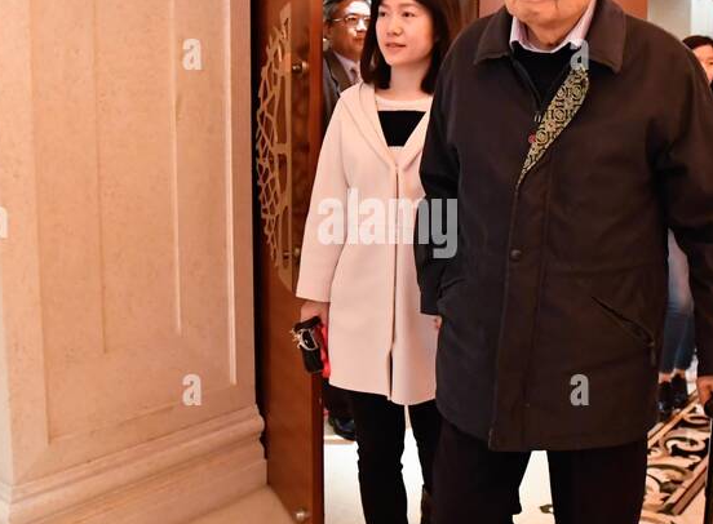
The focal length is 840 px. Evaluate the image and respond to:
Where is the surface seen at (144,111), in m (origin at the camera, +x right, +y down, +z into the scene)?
(-0.63, -0.45, 2.56)

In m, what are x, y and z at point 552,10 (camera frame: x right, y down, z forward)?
(0.31, -0.39, 1.33)

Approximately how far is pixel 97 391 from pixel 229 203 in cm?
76

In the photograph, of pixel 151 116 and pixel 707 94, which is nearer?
pixel 707 94

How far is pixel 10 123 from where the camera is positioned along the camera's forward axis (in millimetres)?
2225

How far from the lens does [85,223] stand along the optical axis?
2.43 m

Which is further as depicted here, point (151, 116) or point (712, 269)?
point (151, 116)

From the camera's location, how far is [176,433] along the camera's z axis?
8.91 ft

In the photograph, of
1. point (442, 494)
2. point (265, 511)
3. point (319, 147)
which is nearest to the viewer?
point (442, 494)

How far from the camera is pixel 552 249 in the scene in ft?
4.38

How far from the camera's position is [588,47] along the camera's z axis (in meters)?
1.34

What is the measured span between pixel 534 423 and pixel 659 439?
2.27m

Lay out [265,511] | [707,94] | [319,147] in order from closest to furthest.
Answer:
[707,94] < [319,147] < [265,511]

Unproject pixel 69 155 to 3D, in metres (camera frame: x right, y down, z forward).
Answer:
(-0.79, -0.29, 2.37)

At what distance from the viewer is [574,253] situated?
1.32m

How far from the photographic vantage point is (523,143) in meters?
1.37

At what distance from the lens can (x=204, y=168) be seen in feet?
9.07

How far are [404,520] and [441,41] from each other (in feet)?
3.71

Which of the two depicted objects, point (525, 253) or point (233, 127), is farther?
point (233, 127)

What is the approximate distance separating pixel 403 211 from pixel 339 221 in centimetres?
18

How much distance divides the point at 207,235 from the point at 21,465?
2.98ft

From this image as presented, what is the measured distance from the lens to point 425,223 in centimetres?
166

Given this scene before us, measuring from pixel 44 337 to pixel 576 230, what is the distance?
1.60 meters
